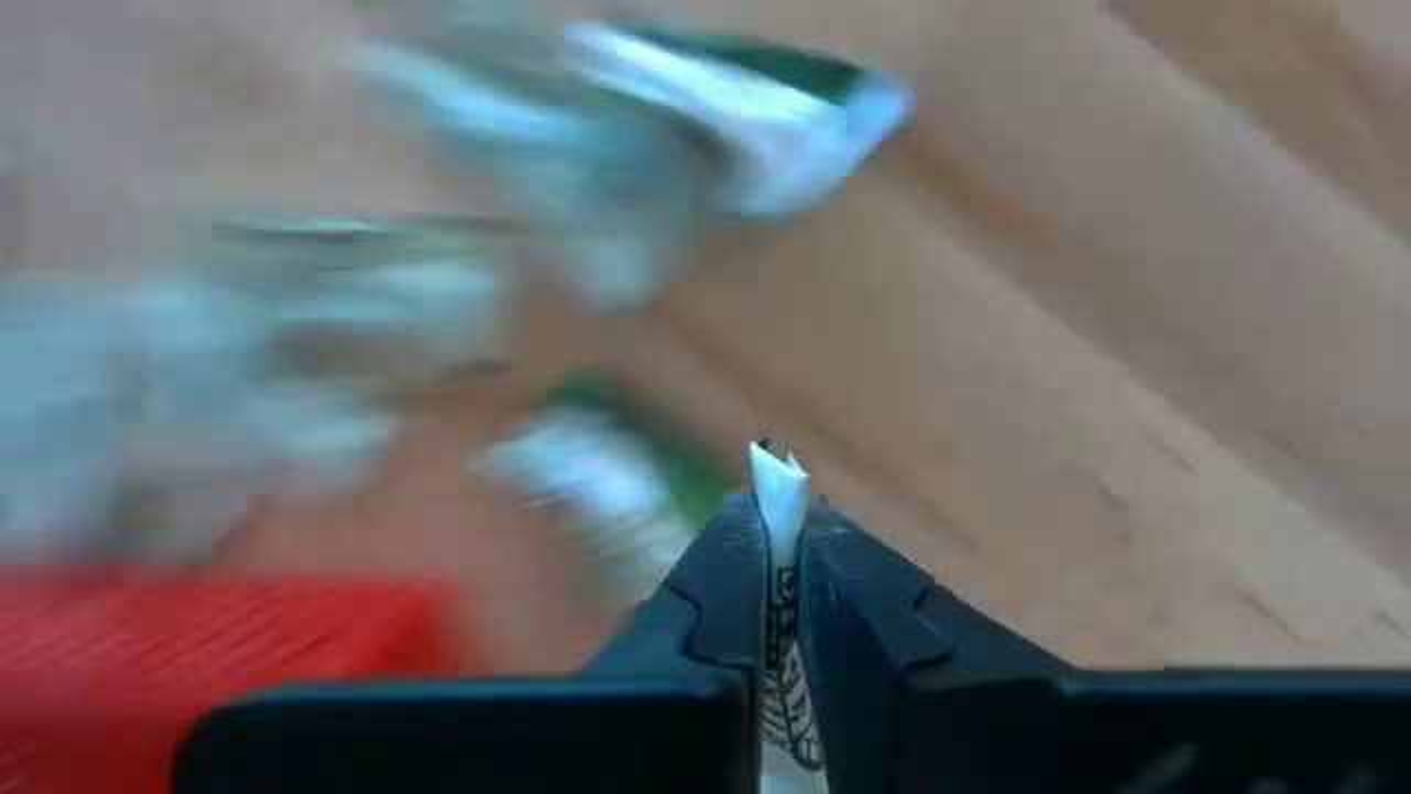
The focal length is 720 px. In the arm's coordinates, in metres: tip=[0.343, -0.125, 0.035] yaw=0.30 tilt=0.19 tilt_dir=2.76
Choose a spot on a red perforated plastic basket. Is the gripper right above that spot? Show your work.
Red perforated plastic basket: at (135, 680)
Spot straight below the gripper: (799, 438)
Offset right in the image ≈ -0.104 m
Offset up in the image ≈ -0.029 m
Image right, in the arm's axes = (cos(yaw), sin(yaw)) = (cos(0.30), sin(0.30)) = (0.955, 0.296)
Image up, in the arm's axes = (-sin(yaw), cos(yaw)) = (-0.296, 0.955)
Move = offset right × image right + offset up × image up = -0.104 × (0.955, 0.296) + (-0.029) × (-0.296, 0.955) = (-0.091, -0.058) m
New position = tip + move = (0.343, -0.125) + (-0.091, -0.058) = (0.252, -0.183) m
Length of the move = √((-0.091)² + (-0.058)²) = 0.108 m
Lined up (within 0.02 m)? 0.108 ≥ 0.02, so no
